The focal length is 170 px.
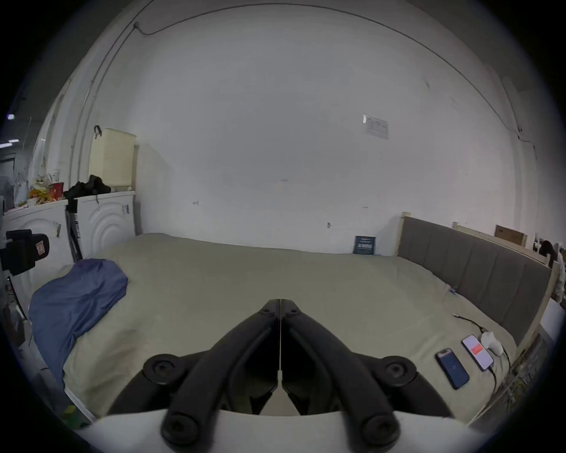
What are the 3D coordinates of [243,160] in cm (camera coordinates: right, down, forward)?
(-27.1, -45.6, 107.1)

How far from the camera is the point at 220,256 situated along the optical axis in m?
0.896

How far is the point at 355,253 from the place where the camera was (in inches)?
46.42

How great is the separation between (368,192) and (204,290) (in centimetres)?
116.9

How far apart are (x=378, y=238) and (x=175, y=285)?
1.314 metres

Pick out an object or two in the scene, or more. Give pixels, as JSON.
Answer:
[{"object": "grey headboard", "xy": [478, 273]}, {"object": "shirt", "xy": [74, 303]}]

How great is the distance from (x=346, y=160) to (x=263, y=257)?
853 mm

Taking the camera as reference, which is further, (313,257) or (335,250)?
(335,250)

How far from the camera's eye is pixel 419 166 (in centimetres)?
103.9

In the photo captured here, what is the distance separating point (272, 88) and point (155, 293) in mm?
1400

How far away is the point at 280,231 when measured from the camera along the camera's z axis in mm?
1157

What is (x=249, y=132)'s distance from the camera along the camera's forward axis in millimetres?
1031

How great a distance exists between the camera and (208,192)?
3.660 ft

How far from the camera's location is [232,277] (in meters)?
0.676

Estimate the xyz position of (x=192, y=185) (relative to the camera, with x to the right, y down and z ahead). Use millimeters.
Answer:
(-676, -311, 1106)

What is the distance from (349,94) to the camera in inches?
37.40
